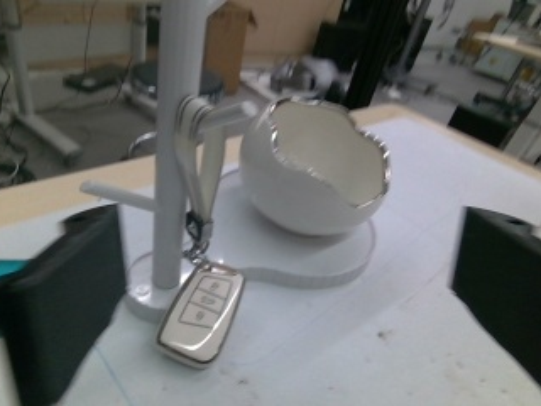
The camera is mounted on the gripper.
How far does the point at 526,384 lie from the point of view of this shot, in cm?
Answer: Roughly 27.6 centimetres
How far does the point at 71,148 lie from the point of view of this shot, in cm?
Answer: Roughly 144.2 centimetres
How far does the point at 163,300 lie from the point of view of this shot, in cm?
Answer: Roughly 24.6 centimetres
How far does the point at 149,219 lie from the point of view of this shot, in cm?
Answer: Roughly 32.1 centimetres
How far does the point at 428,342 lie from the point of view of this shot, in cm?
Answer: Roughly 28.7 centimetres
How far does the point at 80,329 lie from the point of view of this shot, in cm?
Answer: Roughly 6.7 centimetres
